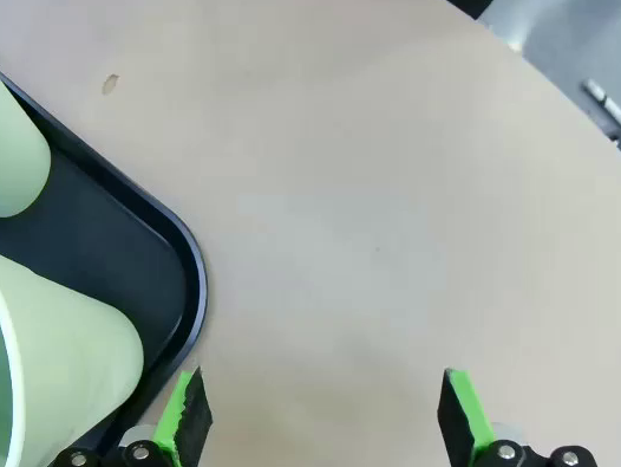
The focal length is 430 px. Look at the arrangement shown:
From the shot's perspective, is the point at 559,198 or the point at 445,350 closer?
the point at 445,350

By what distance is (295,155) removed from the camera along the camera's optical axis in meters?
0.270

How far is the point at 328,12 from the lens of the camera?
11.85 inches

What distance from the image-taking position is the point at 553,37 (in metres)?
1.485

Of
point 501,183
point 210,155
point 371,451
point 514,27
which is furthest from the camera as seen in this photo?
point 514,27

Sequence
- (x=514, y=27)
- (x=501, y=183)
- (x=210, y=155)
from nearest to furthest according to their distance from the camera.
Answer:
(x=210, y=155) < (x=501, y=183) < (x=514, y=27)

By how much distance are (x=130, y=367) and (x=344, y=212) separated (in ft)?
0.506

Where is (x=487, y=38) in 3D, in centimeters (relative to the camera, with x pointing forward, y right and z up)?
(31.6, 14.7, 16.6)

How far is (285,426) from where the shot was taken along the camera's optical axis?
23.3cm

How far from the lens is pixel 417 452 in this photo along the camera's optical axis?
0.779ft

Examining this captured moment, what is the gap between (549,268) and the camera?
0.905 feet

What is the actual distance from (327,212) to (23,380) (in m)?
0.205

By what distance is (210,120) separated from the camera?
269mm

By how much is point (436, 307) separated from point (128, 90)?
0.251 meters

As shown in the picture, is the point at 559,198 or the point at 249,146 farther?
the point at 559,198

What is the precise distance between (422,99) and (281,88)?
10.0cm

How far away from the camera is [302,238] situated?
0.850 ft

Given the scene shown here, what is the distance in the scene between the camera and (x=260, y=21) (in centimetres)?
29.2

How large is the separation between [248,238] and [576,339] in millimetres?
244

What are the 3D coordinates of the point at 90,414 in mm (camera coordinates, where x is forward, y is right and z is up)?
(137, -84, -67)

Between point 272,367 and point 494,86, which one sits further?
point 494,86

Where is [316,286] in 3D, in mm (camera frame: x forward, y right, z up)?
(253, 4, -31)

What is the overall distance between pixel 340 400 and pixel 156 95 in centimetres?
23.0
